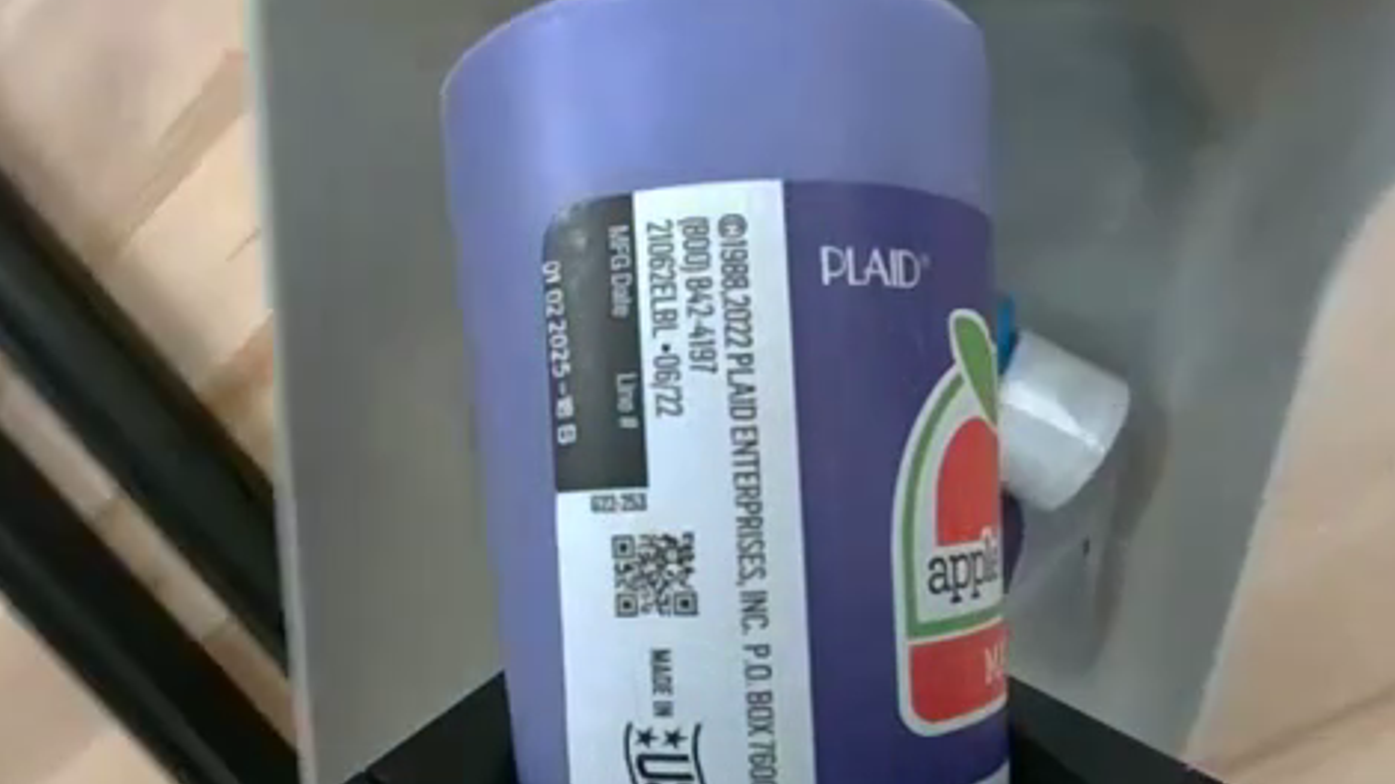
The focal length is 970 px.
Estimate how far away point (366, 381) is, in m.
0.14
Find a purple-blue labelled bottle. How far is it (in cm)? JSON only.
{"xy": [716, 129], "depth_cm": 6.3}
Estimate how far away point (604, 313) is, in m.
0.07
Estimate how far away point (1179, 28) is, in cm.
16.1
